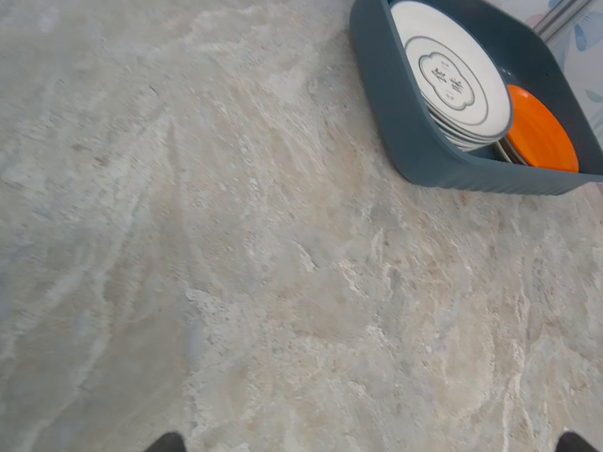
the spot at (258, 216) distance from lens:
11.1 inches
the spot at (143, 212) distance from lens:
9.9 inches
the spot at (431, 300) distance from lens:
12.5 inches
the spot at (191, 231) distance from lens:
10.2 inches
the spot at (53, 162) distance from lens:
9.6 inches
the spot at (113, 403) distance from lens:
8.1 inches
